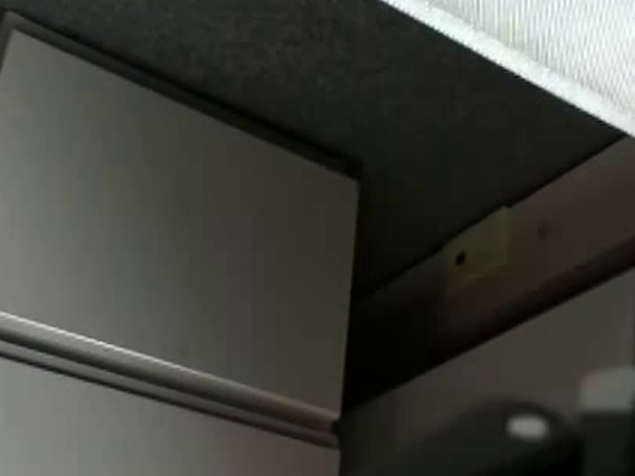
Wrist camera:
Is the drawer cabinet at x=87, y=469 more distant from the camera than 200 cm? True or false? False.
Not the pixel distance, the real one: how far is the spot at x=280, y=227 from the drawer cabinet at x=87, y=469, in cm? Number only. 31.1
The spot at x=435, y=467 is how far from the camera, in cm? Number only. 11.2
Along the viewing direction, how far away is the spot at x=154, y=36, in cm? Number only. 116.2
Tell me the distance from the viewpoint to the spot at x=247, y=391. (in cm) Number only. 109.7
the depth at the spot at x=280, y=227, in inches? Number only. 46.3
